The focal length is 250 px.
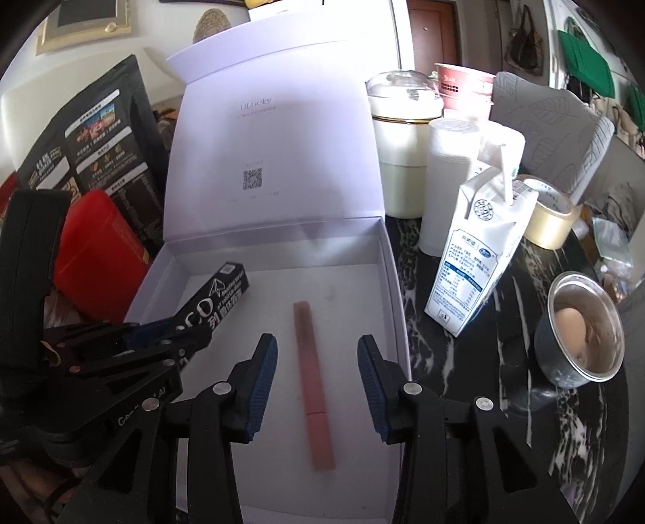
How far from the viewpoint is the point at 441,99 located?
17.4 centimetres

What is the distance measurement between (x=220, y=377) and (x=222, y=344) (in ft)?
0.104

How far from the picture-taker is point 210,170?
0.711 ft

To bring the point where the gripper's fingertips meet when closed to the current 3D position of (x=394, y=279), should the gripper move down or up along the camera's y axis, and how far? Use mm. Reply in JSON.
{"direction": "up", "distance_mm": 34}

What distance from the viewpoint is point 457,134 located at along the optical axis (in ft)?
0.454

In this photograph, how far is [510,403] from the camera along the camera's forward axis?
0.421 ft

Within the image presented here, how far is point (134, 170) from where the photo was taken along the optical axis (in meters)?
0.202

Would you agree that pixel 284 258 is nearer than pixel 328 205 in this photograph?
No

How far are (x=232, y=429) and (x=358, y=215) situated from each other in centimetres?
17.5

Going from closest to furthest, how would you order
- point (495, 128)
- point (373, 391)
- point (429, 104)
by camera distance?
point (373, 391) → point (429, 104) → point (495, 128)

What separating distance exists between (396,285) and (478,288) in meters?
0.054

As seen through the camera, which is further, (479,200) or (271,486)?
(271,486)

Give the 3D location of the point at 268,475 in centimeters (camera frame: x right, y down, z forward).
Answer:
(-3.4, 13.9, 12.9)

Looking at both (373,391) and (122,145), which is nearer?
(373,391)

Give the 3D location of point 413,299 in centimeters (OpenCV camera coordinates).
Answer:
(8.4, 2.1, 20.7)

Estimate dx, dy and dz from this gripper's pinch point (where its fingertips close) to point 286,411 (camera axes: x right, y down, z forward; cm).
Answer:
(-2.4, 6.3, 3.1)

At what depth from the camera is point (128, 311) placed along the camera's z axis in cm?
17.4

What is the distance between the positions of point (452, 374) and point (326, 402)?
0.097m

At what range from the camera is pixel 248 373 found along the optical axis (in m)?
0.087

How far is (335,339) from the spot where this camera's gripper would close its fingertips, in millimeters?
66

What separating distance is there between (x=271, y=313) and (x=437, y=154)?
0.194 m

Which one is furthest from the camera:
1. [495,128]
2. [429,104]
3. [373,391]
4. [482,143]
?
[482,143]

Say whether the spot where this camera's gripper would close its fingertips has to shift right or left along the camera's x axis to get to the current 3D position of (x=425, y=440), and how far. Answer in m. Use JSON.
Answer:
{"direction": "right", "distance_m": 0.028}

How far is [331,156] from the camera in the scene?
0.196m

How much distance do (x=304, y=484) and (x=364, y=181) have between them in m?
0.234

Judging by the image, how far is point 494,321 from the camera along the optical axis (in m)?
0.175

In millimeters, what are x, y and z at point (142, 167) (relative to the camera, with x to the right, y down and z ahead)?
(-194, -120, 206)
